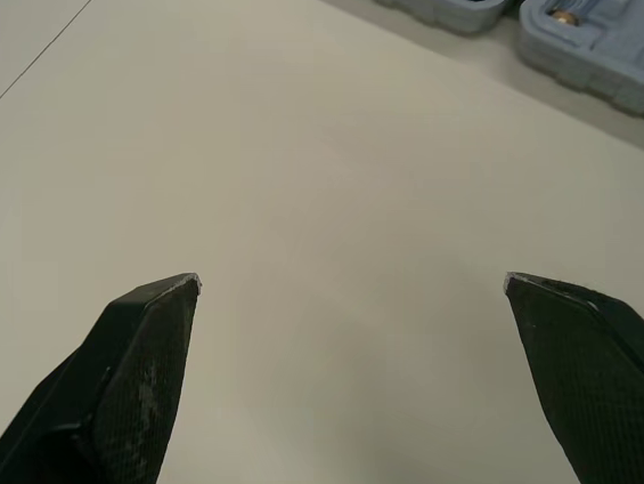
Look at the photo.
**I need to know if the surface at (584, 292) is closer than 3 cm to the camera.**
No

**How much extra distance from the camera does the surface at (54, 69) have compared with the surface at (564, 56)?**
9.7 cm

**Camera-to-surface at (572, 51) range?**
18.0 cm

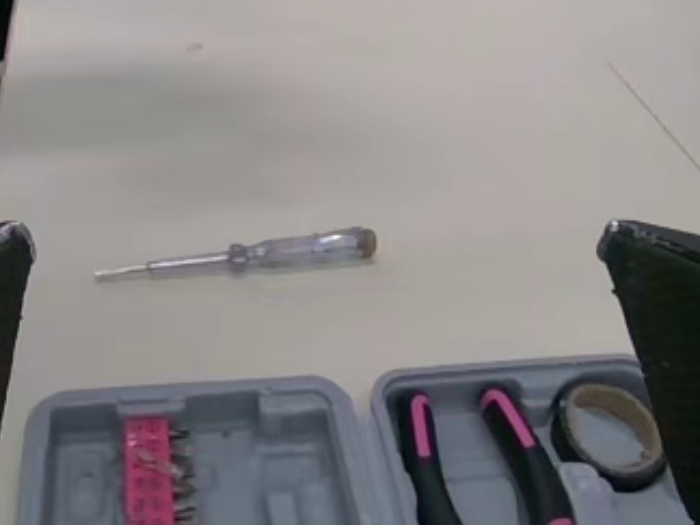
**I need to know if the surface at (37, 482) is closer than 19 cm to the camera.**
No

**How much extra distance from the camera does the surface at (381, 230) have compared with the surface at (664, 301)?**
34.0 cm

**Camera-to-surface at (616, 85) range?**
58.0 cm

